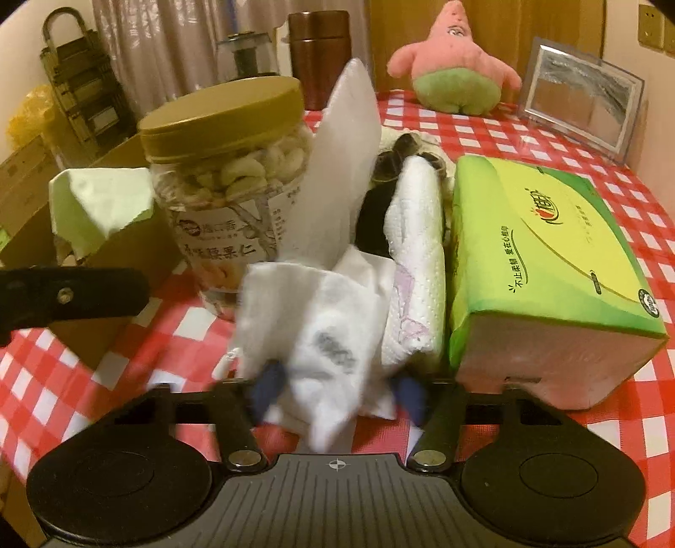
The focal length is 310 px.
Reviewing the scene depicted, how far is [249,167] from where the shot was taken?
0.436ft

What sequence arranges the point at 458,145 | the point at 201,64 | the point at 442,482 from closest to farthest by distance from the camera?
the point at 442,482
the point at 458,145
the point at 201,64

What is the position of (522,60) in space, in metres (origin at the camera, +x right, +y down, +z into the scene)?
(0.376, -0.467, 0.424)

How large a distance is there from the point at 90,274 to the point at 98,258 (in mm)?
114

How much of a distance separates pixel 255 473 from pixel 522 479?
52mm

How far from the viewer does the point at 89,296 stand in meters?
0.081

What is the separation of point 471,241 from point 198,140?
122 mm

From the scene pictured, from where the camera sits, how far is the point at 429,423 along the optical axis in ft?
0.231

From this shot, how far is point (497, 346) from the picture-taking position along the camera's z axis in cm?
10.4

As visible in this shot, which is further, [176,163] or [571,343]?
[176,163]

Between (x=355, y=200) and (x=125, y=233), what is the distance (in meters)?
0.163

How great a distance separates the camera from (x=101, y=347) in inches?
7.21

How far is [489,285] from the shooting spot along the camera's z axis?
98 millimetres

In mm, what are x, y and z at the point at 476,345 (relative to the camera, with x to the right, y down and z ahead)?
(51, 20, 107)

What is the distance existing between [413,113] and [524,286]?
45.6cm

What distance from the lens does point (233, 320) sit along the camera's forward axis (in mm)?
200

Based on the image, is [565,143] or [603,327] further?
[565,143]

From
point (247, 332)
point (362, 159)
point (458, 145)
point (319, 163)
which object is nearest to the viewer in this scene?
point (247, 332)

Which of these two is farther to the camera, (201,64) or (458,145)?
(201,64)

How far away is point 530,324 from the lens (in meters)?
0.091

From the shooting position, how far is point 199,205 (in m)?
0.138

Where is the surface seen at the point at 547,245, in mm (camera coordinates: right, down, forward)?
(83, -18, 104)

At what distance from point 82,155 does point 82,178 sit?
194.3 cm
